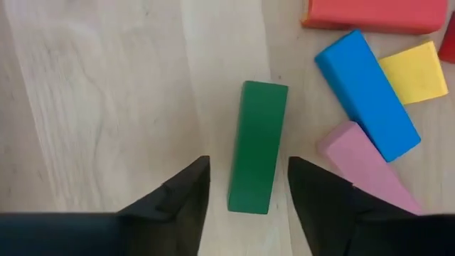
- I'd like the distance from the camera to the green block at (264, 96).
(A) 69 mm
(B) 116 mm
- (B)
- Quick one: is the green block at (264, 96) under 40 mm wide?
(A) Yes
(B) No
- (A)
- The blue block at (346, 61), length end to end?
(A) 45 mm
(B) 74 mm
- (B)
